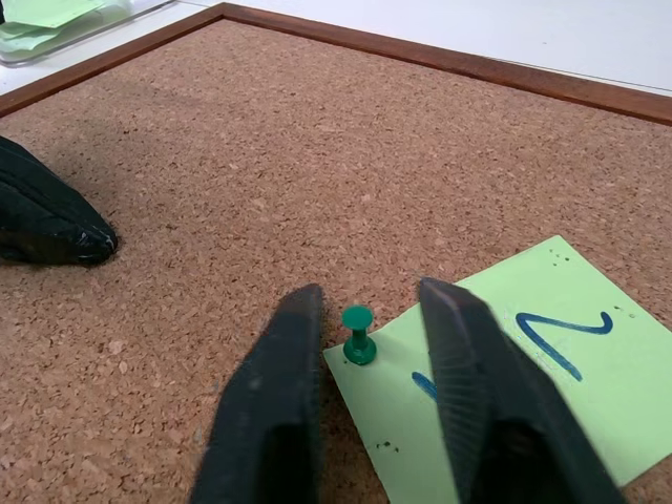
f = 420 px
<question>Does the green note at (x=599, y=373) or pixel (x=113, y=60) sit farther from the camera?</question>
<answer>pixel (x=113, y=60)</answer>
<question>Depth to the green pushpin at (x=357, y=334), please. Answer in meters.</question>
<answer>0.093m</answer>
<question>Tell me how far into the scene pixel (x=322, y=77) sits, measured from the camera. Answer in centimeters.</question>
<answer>20.2cm</answer>
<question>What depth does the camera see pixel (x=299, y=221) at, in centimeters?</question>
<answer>13.4cm</answer>
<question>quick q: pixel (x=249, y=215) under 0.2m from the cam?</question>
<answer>yes</answer>
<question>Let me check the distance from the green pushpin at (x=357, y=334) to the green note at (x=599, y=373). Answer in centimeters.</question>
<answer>5.6cm</answer>
